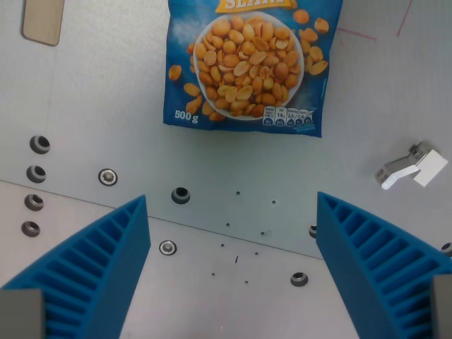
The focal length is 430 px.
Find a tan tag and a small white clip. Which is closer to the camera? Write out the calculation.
Tan tag: at (44, 21), depth: about 35.4 cm
Small white clip: at (413, 168), depth: about 39.2 cm
Comparison: 35.4 < 39.2
Answer: tan tag
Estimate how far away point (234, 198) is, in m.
0.42
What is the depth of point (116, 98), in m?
0.38
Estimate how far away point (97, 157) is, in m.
0.41
